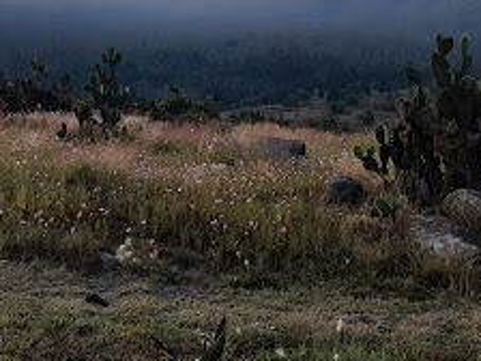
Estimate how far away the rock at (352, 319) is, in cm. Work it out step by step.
Edge pixels: (334, 319), (373, 319)
True size ≈ 34.9 cm
Size in the image = 373 - 334 = 39 px
Focal length ≈ 660 px
Distance from the camera = focal length * true size / size in the image = 660 * 34.9 / 39 = 590.6 cm
